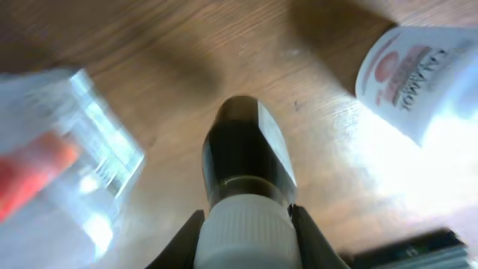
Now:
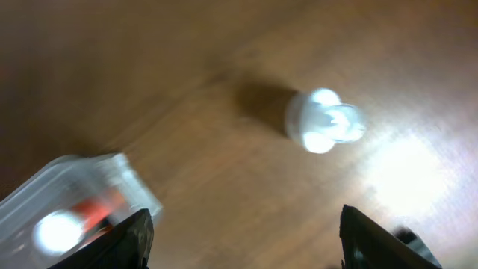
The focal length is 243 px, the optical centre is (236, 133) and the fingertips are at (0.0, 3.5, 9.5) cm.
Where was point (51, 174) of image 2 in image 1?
out of view
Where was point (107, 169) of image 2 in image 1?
[56, 101]
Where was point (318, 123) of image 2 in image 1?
out of view
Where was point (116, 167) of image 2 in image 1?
[73, 96]
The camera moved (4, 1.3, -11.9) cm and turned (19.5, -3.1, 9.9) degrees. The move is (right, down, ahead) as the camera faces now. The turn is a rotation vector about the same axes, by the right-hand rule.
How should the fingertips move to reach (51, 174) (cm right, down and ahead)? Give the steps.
In image 1: out of view, so can't triangulate
Estimated depth ≈ 26.1 cm
Right of the camera ≈ -20.2 cm
Down from the camera ≈ 4.4 cm
From the fingertips = (right, down, depth) - fingertips = (-20.2, 4.4, 26.1) - (0.0, 3.5, 9.5) = (-20.2, 0.9, 16.6) cm
Between the fingers? no
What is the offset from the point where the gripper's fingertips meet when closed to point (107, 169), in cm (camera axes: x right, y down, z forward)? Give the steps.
In image 1: (56, 101)
Lens distortion: small
With the camera's turn undone = (56, 101) rotated by (-19.5, 3.1, -9.9) degrees = (74, 215)
Parallax in y = 215 - 169 = 46 px
Pixels from centre = 215 - 133 = 82 px
Depth = (focal length × move down - pixels from centre × move ahead) / parallax = (243 × 1.3 - 82 × (-11.9)) / 46 = (315.9 - (-975.8)) / 46 = 1291.7 / 46 = 28.1 cm
Right of the camera ≈ -15.2 cm
Down from the camera ≈ 4.2 cm
From the fingertips = (right, down, depth) - fingertips = (-15.2, 4.2, 28.1) - (0.0, 3.5, 9.5) = (-15.2, 0.7, 18.6) cm
Between the fingers? no
